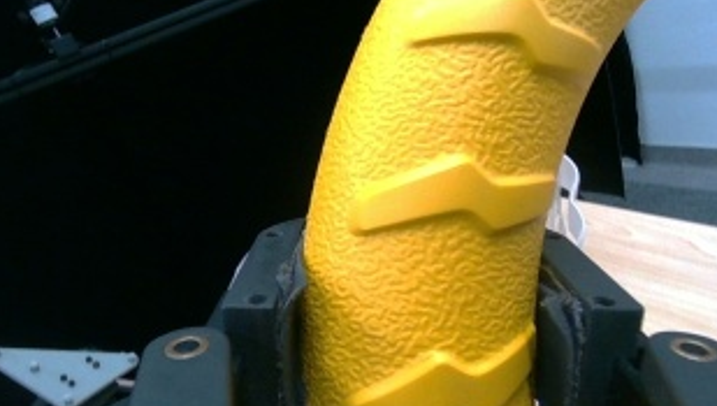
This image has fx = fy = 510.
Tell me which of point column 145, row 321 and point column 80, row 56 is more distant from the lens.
point column 145, row 321
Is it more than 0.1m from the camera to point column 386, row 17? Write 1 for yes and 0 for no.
0
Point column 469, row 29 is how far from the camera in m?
0.070m
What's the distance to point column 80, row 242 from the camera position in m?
1.167m
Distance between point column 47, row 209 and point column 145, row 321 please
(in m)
0.352m
